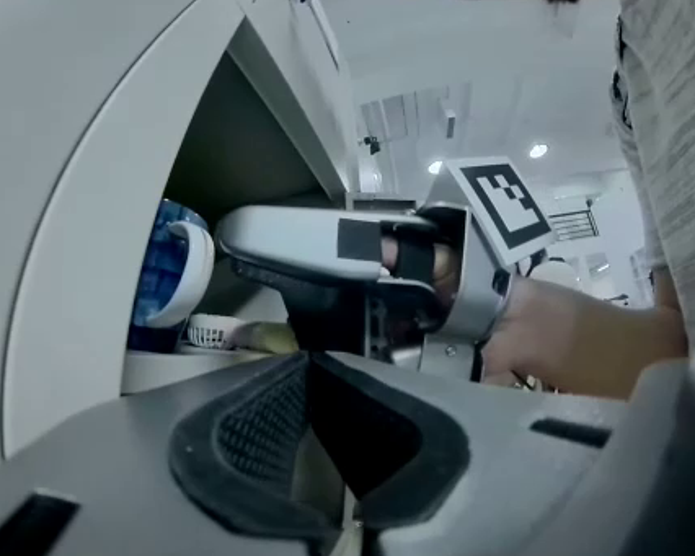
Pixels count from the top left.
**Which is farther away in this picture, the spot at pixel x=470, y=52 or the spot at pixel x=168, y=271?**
The spot at pixel x=470, y=52.

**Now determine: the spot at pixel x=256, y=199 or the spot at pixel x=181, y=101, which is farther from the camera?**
The spot at pixel x=256, y=199.

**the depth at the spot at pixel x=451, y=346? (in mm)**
127 millimetres.

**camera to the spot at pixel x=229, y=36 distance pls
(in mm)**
87 millimetres.

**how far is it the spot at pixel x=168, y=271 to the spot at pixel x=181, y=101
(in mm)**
96 millimetres.

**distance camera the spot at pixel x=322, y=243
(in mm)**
110 millimetres.

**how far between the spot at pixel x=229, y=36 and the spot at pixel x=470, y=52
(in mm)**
1885 millimetres.

